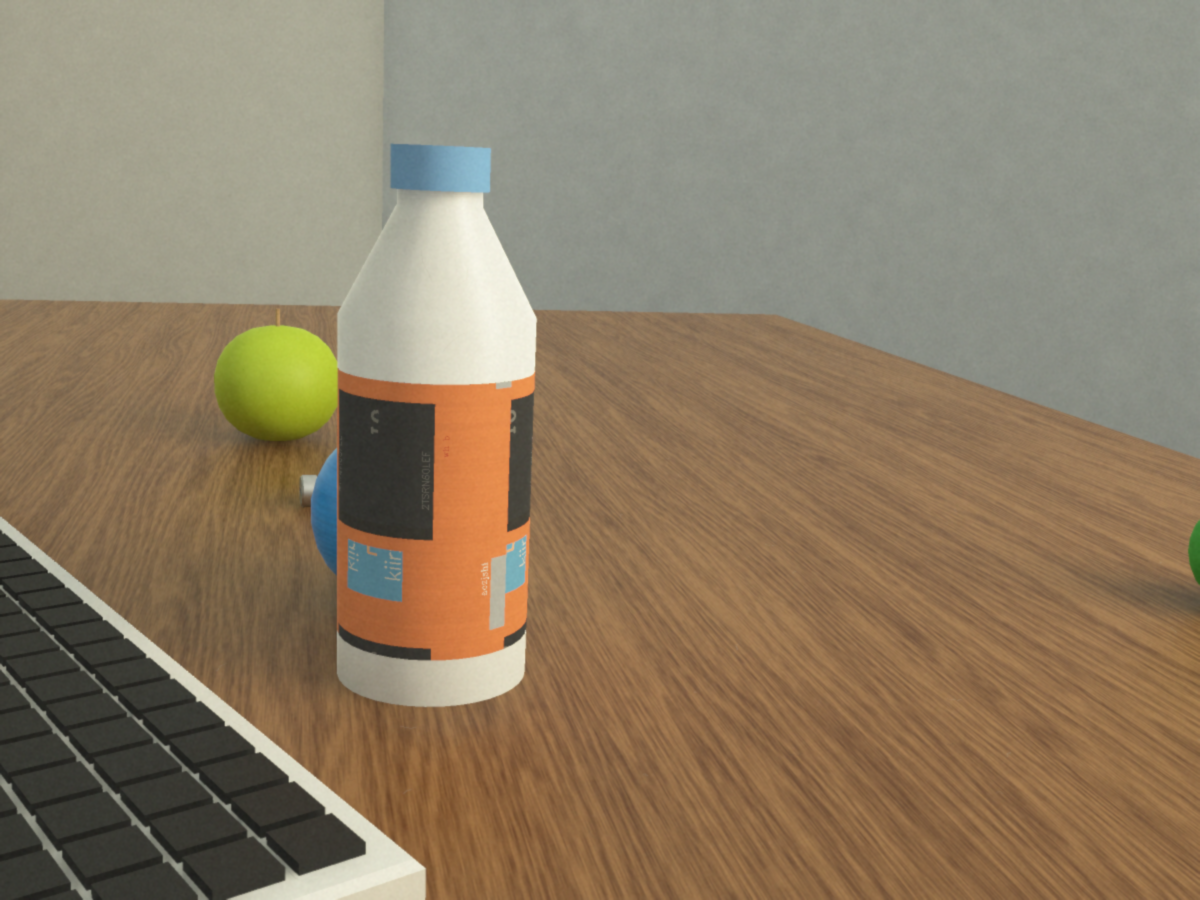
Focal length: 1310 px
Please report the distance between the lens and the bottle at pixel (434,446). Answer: About 385mm from the camera.
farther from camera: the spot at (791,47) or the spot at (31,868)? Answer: The spot at (791,47) is more distant.
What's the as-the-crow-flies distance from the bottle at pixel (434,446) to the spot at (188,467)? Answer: Roughly 347mm in a straight line.
